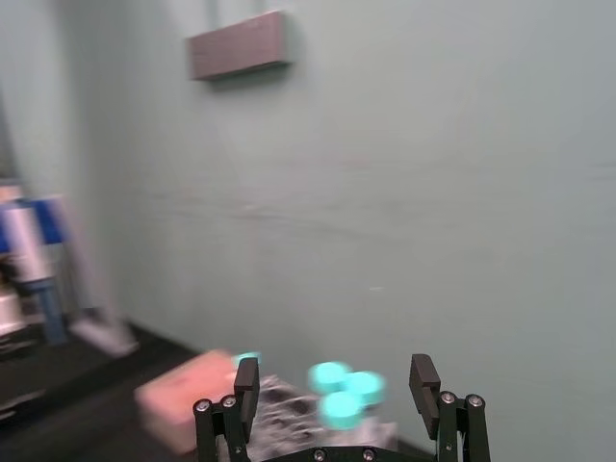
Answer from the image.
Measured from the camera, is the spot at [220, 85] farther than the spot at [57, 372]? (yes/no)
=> yes
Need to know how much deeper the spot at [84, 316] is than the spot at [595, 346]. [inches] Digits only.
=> 7.2
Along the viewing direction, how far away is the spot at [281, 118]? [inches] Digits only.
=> 30.9
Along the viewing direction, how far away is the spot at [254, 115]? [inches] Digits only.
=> 32.5
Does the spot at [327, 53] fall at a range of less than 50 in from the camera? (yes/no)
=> yes
